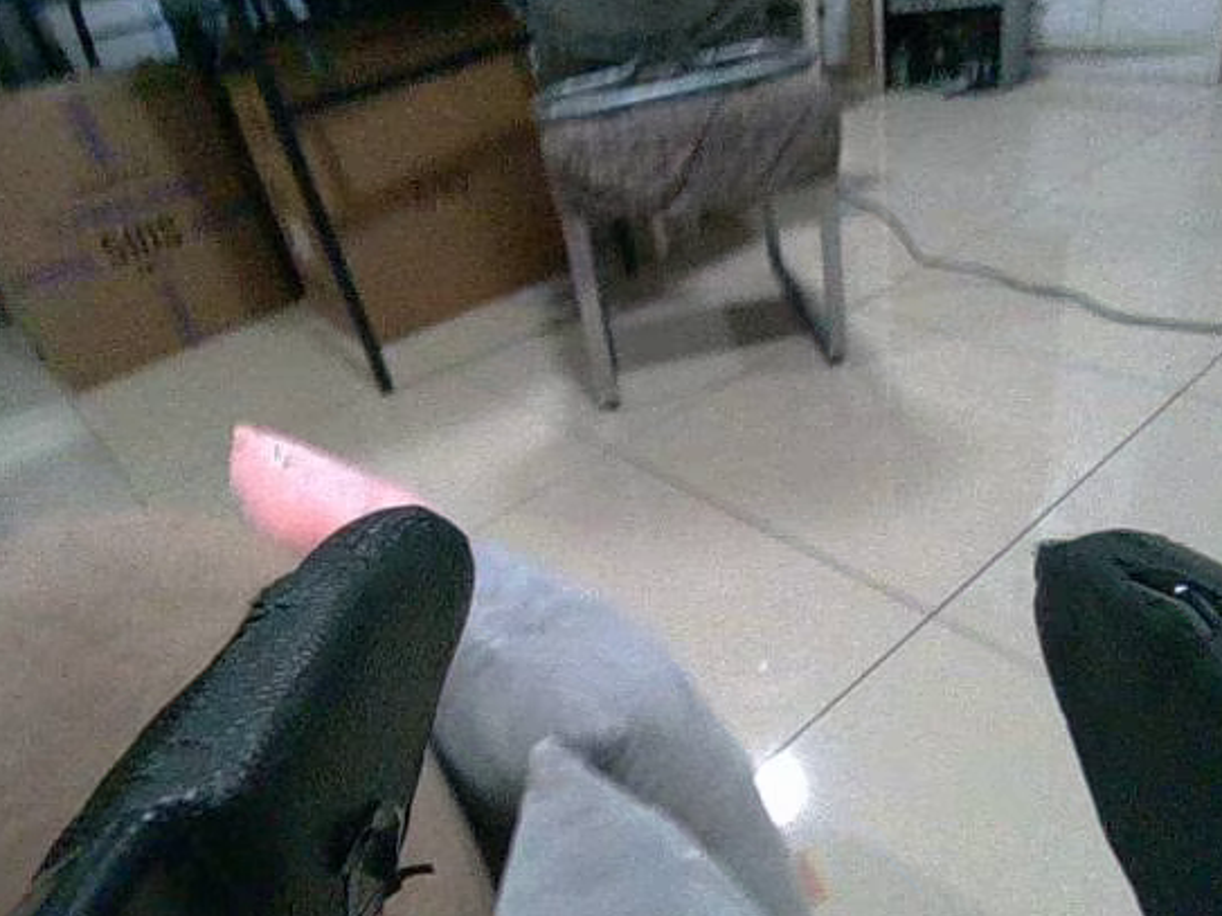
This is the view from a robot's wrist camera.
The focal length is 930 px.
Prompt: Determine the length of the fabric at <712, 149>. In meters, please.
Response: 0.383 meters

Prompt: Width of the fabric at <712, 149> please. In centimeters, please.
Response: 14.6 centimeters

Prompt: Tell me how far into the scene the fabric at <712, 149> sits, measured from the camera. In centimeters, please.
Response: 120.9 centimeters

